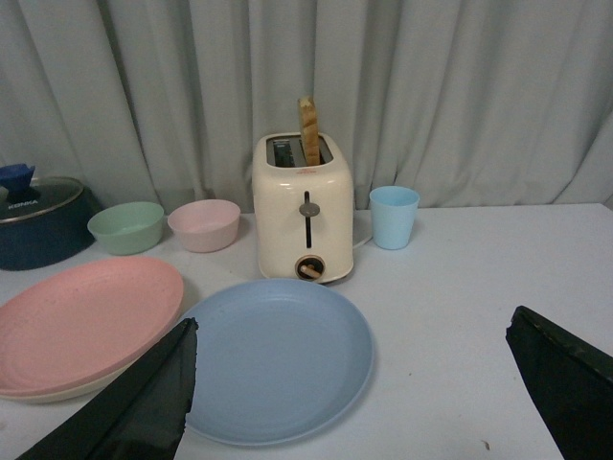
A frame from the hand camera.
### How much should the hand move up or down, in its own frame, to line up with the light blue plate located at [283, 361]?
Down: 0.262 metres.

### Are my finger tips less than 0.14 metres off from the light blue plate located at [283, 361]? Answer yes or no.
No.

